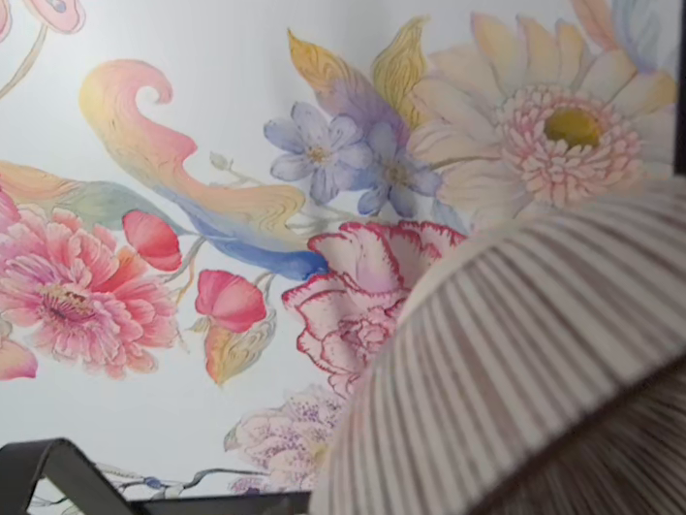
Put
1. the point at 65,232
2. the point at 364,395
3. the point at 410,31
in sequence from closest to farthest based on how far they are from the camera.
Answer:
1. the point at 364,395
2. the point at 410,31
3. the point at 65,232

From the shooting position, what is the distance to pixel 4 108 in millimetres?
287

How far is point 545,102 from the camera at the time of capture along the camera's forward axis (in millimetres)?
266

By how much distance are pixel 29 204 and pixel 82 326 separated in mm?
82

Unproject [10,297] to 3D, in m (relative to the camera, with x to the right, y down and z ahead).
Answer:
(-0.189, 0.019, 0.364)

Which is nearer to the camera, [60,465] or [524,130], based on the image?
[60,465]

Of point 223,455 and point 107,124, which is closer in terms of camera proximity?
point 107,124

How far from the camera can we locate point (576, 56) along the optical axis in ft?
0.827

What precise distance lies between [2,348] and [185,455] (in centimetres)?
13.5

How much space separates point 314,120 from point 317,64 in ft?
0.084

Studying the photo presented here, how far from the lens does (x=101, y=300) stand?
0.361 m

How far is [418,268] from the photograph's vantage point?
32.9cm

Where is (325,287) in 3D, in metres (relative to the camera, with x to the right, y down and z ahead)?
(-0.011, 0.012, 0.344)

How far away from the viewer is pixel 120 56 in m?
0.267

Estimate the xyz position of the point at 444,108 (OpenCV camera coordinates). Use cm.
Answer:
(4.2, -6.0, 27.2)

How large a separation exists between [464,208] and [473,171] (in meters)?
0.019

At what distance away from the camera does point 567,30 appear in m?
0.246

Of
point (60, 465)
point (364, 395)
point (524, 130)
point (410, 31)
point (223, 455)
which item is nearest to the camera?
point (364, 395)

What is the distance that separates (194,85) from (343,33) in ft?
0.229

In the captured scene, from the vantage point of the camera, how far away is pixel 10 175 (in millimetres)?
310

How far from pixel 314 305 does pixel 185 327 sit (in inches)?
3.02

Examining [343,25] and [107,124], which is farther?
[107,124]

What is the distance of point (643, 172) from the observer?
0.920 feet
